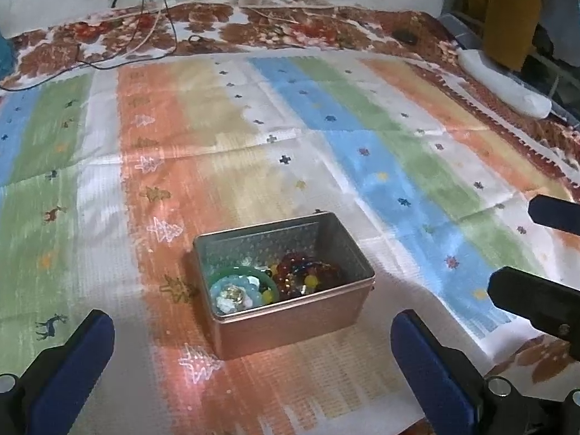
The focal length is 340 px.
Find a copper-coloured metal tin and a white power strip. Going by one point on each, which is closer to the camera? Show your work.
Copper-coloured metal tin: at (290, 326), depth ≈ 27.4 cm
White power strip: at (505, 84), depth ≈ 83.1 cm
Depths: 27.4 < 83.1
Closer: copper-coloured metal tin
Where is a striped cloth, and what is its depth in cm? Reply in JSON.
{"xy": [246, 162], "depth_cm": 48.8}
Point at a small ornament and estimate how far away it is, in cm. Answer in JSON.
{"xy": [243, 289], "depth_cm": 33.8}
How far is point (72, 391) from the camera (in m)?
0.077
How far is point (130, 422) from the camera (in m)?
0.224
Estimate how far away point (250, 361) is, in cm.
28.0
